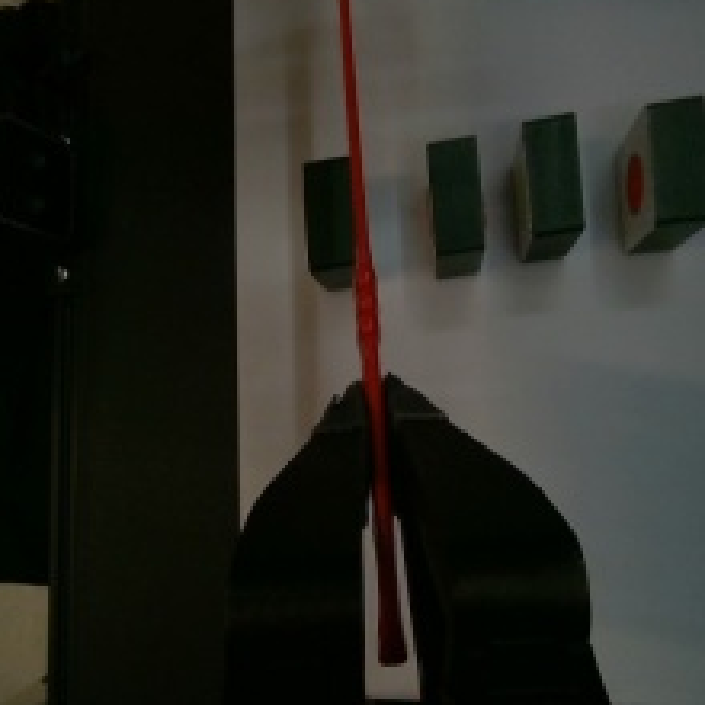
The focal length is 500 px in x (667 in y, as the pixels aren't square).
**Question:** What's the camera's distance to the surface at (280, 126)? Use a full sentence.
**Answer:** From the lens, the surface at (280, 126) is about 0.262 meters away.

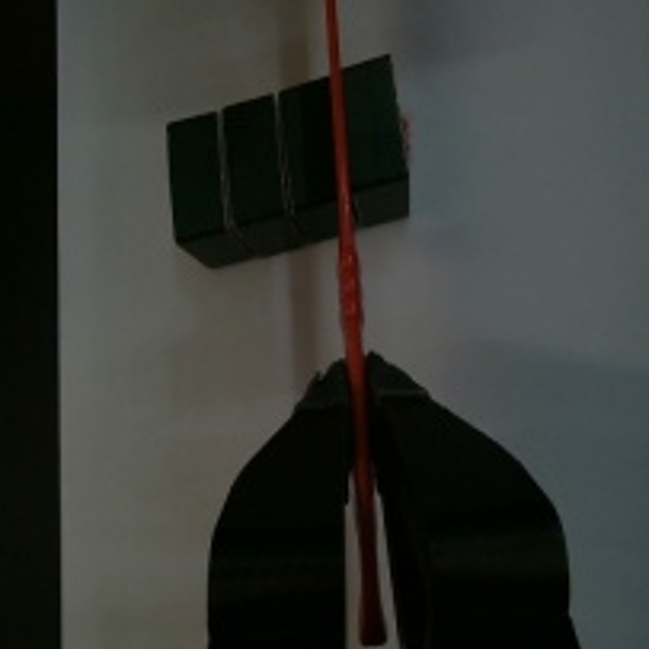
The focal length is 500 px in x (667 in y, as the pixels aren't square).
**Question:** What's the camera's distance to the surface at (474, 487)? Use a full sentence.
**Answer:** From the lens, the surface at (474, 487) is about 0.080 meters away.

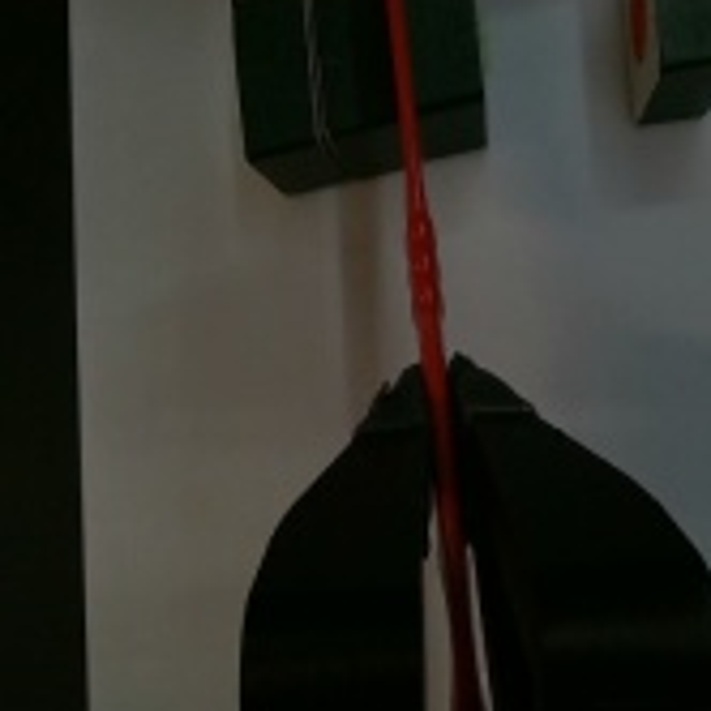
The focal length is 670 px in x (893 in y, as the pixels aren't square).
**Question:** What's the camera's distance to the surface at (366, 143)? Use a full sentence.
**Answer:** From the lens, the surface at (366, 143) is about 0.184 meters away.

